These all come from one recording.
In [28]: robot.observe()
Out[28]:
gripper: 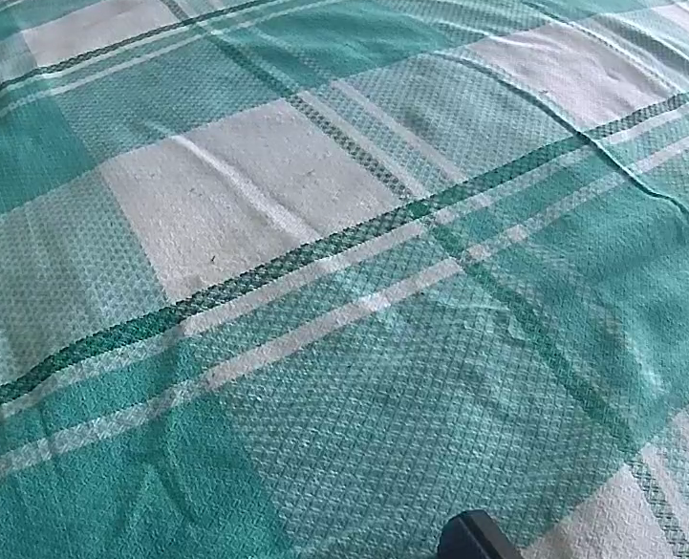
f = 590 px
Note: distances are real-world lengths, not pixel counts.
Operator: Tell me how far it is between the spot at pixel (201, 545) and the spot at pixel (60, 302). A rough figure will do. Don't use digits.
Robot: Eight centimetres.
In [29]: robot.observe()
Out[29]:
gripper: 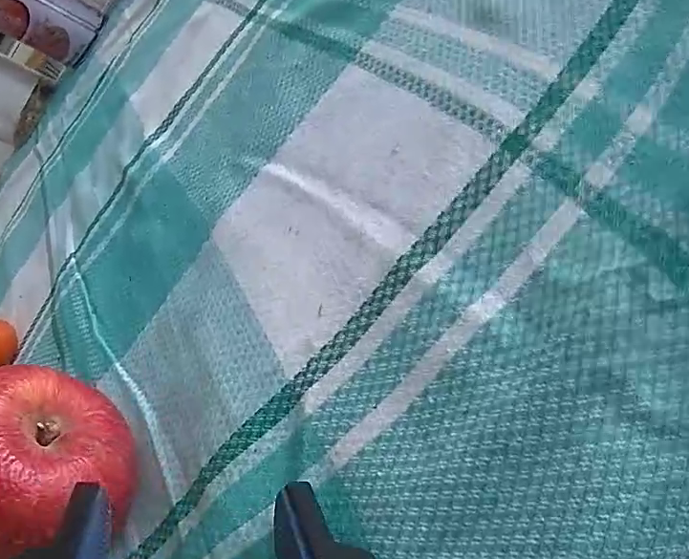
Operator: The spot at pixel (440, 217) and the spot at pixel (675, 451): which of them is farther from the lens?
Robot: The spot at pixel (440, 217).
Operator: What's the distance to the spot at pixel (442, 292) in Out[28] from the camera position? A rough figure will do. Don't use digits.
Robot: Sixteen centimetres.
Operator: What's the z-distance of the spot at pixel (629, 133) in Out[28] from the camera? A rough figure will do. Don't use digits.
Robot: Twenty-two centimetres.
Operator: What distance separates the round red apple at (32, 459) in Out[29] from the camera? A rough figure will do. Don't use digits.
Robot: Thirteen centimetres.
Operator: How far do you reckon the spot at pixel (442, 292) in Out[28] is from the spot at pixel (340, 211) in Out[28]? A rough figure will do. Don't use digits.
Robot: Four centimetres.
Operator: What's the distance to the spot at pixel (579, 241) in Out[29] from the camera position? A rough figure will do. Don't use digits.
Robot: Eleven centimetres.
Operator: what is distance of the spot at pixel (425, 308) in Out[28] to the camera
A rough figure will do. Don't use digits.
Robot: Fifteen centimetres.
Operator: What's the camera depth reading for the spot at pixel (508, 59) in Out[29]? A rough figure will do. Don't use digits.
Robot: Fourteen centimetres.
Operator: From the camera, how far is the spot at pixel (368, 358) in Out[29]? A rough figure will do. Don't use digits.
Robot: Thirteen centimetres.
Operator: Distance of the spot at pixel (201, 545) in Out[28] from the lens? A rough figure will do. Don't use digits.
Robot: Eleven centimetres.
